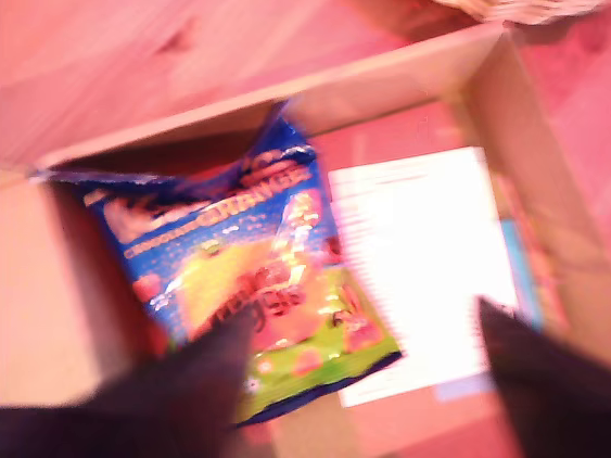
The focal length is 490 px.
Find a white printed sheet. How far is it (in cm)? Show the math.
Location: (422, 264)
Opposite edges: (397, 160), (435, 384)
Size in pixels = sqrt((435 - 397)^2 + (384 - 160)^2) = 227 px
Physical size ≈ 11.4 cm
Depth = focal length * physical size / size in pixels = 490 * 11.4 / 227 = 24.6 cm
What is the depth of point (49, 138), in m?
0.256
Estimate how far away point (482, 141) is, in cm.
26.4
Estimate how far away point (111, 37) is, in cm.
26.8
